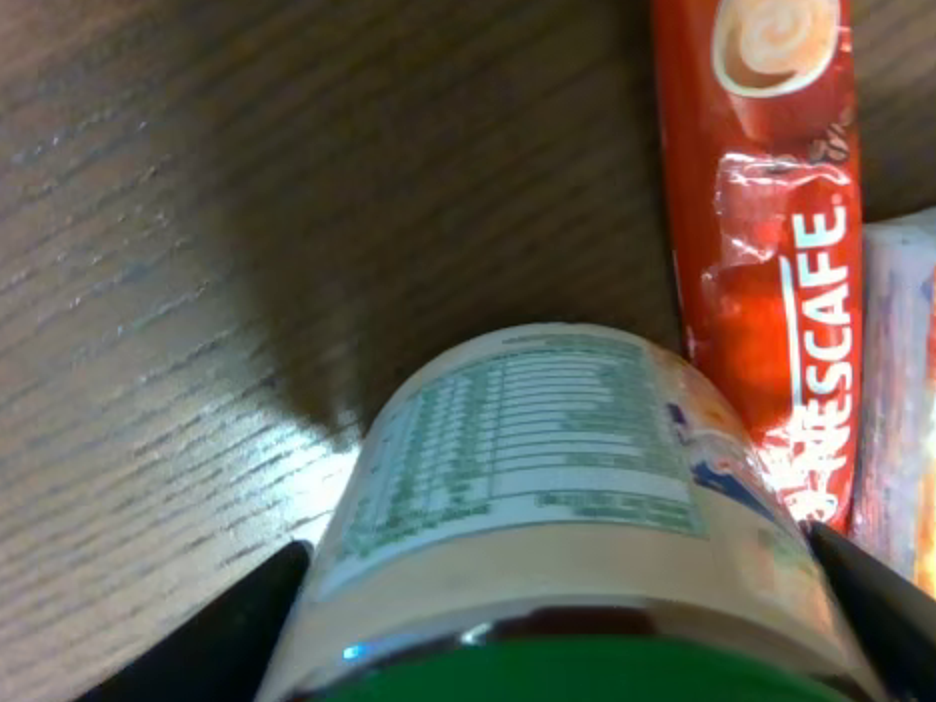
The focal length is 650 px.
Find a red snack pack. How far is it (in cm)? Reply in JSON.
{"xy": [753, 47], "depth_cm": 8.2}
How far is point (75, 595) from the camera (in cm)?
11.6
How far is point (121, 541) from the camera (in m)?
0.113
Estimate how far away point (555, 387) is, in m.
0.084
